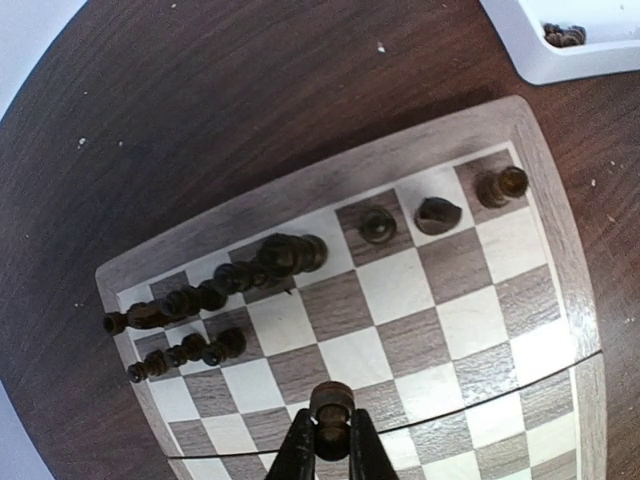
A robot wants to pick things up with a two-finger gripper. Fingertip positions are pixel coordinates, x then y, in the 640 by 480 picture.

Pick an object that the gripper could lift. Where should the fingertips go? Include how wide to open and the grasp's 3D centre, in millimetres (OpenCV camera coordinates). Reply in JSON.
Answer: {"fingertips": [[433, 182], [434, 254]], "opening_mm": 32, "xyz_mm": [47, -14, 144]}

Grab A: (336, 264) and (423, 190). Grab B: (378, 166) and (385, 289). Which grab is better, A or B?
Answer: B

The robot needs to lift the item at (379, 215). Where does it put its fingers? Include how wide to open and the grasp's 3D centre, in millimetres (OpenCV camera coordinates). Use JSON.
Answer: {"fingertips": [[378, 284], [380, 171]], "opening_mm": 52, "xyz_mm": [23, -10, 151]}

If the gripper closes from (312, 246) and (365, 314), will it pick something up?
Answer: No

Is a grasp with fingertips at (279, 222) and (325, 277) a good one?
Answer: Yes

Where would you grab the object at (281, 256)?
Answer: [[267, 213], [334, 292]]

